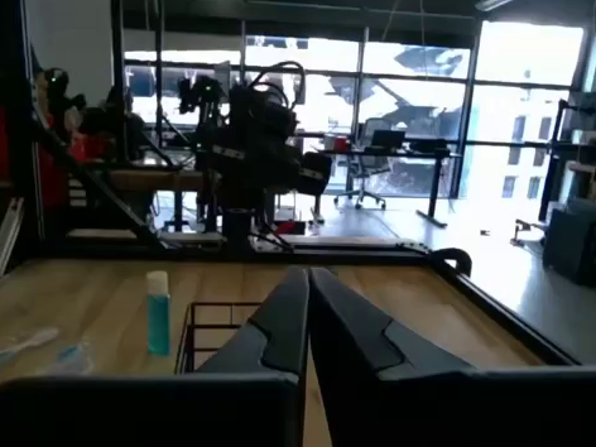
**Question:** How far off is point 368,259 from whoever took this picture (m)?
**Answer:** 0.773 meters

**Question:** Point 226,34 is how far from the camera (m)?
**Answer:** 4.097 meters

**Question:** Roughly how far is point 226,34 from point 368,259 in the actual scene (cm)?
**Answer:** 395.8 centimeters

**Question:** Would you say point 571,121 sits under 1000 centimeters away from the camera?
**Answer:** Yes

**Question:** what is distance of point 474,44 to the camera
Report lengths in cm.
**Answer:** 428.7 centimeters

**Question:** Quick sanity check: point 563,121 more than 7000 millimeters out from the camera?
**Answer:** No

